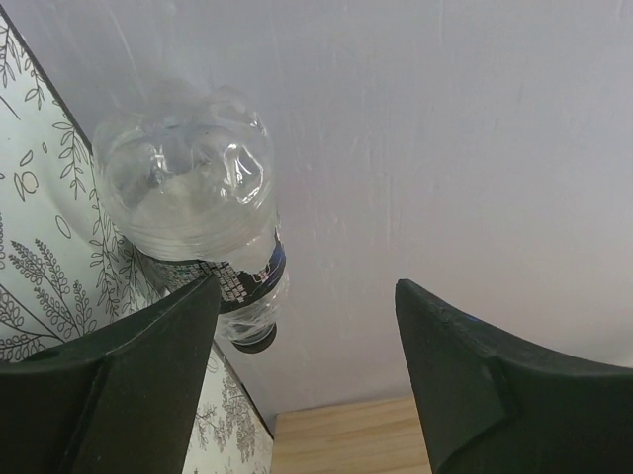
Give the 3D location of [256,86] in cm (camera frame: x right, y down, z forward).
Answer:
(-2.1, -6.3, 15.8)

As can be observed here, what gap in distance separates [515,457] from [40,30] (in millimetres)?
175

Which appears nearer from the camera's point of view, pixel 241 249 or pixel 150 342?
pixel 150 342

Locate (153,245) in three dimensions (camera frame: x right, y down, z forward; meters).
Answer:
(-0.054, 0.002, 0.135)

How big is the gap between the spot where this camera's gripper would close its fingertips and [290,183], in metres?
0.067

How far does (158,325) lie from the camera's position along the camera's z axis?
9.6 cm

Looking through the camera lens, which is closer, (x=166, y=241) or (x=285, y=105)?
(x=166, y=241)

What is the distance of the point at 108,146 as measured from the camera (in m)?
0.129

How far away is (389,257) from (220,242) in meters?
0.137

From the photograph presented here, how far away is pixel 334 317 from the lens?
286 mm

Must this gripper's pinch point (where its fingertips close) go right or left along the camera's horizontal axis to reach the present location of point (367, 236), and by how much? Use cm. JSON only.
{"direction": "right", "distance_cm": 3.6}

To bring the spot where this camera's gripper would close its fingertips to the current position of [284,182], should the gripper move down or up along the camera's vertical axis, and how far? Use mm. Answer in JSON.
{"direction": "up", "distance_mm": 47}

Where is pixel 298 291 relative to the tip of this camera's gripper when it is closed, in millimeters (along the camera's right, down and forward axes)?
(-6, 16, 109)

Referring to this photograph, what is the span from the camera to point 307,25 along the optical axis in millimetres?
145

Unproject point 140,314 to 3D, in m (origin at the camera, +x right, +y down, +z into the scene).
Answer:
(-0.045, 0.020, 0.104)

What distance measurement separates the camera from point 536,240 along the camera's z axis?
24.9 cm

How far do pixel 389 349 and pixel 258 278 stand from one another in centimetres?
20.4

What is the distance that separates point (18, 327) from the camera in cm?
9.6

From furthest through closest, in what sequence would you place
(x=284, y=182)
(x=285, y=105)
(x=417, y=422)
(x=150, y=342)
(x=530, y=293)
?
1. (x=417, y=422)
2. (x=530, y=293)
3. (x=284, y=182)
4. (x=285, y=105)
5. (x=150, y=342)

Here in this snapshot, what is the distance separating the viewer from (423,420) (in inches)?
4.42

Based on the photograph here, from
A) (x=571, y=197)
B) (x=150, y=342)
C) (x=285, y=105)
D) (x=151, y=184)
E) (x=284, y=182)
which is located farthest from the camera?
(x=571, y=197)

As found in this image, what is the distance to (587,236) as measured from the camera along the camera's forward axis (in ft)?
0.824

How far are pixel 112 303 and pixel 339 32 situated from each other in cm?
13.2

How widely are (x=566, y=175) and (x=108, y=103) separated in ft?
0.754

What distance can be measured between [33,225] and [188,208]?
0.043m

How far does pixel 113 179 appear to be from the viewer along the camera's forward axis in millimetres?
128

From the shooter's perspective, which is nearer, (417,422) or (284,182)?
(284,182)
